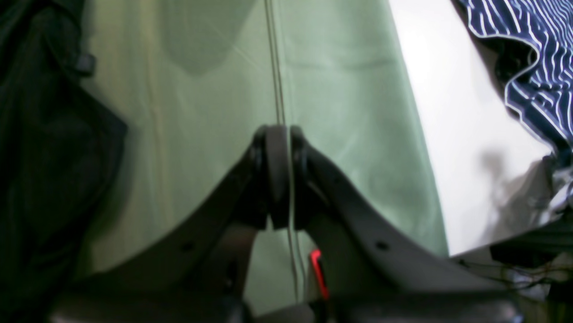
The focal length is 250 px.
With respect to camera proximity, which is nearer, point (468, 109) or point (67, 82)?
point (67, 82)

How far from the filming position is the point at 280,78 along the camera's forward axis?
274 mm

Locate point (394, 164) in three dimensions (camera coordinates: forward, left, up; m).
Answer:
(0.281, -0.123, -0.003)

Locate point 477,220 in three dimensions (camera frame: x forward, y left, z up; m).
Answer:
(0.294, -0.230, -0.070)

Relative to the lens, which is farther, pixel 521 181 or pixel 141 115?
pixel 521 181

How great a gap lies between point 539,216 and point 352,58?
0.32 meters

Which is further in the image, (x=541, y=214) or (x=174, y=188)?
(x=541, y=214)

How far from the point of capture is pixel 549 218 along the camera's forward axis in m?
0.33

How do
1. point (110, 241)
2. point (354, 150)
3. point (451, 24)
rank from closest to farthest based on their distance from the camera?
point (110, 241)
point (354, 150)
point (451, 24)

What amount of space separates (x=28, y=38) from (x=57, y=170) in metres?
0.13

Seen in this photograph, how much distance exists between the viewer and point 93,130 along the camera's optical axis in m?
0.23

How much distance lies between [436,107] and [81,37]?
1.322 ft

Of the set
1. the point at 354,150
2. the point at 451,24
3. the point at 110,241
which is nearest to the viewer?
the point at 110,241

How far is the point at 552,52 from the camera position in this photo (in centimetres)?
37.5

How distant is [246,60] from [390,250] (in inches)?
10.25

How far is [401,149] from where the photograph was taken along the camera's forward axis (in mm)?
286

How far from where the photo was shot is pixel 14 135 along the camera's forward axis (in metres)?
0.21

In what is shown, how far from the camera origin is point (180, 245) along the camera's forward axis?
5.9 cm

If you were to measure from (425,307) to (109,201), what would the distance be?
255 mm

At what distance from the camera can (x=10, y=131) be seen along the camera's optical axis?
0.690ft

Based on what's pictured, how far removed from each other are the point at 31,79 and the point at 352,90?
1.046ft

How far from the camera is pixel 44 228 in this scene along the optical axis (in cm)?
20.1

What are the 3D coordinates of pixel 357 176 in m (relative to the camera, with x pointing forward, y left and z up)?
(0.269, -0.077, -0.017)
